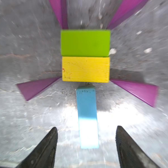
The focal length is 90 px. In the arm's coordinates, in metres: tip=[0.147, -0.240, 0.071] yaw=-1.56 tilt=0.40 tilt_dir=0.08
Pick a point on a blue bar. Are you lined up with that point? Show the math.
Blue bar: at (87, 116)
Going straight down, the gripper lands at: (87, 114)
Error right in the picture: about 0.001 m
Error up in the picture: about -0.003 m
Picture right, in the arm's axes = (cos(yaw), sin(yaw)) = (cos(-1.56), sin(-1.56)) = (0.011, -1.000)
Picture up, in the arm's axes = (-sin(yaw), cos(yaw)) = (1.000, 0.011)
Move = error right * picture right + error up * picture up = 0.001 * (0.011, -1.000) + (-0.003) * (1.000, 0.011) = (-0.003, -0.001) m
Goal = tip + move = (0.147, -0.240) + (-0.003, -0.001) = (0.144, -0.241) m
Distance to move = sqrt((-0.003)^2 + (-0.001)^2) = 0.003 m
Lined up (within 0.02 m)? 0.003 < 0.02, so yes
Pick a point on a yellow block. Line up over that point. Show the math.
Yellow block: at (85, 68)
Going straight down, the gripper lands at: (87, 114)
Error right in the picture: about -0.001 m
Error up in the picture: about 0.062 m
Picture right, in the arm's axes = (cos(yaw), sin(yaw)) = (cos(-1.56), sin(-1.56)) = (0.011, -1.000)
Picture up, in the arm's axes = (-sin(yaw), cos(yaw)) = (1.000, 0.011)
Move = error right * picture right + error up * picture up = -0.001 * (0.011, -1.000) + 0.062 * (1.000, 0.011) = (0.062, 0.002) m
Goal = tip + move = (0.147, -0.240) + (0.062, 0.002) = (0.209, -0.238) m
Distance to move = sqrt(0.062^2 + 0.002^2) = 0.062 m
Lined up before the move (within 0.02 m)? 0.062 >= 0.02, so no
